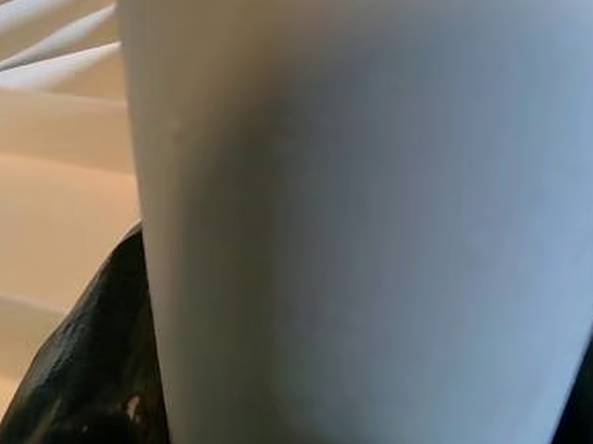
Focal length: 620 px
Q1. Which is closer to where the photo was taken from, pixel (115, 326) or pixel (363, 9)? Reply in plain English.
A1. The nearer one is pixel (363, 9).

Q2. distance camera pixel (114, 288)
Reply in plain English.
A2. Roughly 7.0 centimetres.

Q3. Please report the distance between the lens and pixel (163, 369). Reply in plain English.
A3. Depth: 6.3 centimetres.

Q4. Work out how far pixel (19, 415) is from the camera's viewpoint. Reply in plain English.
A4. Looks like 6.1 centimetres.

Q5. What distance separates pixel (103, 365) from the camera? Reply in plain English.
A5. Estimated at 6.3 centimetres.

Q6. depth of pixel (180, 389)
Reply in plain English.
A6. Maybe 6.1 centimetres.

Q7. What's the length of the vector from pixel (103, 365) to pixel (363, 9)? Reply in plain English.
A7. Around 4.3 centimetres, point to point.

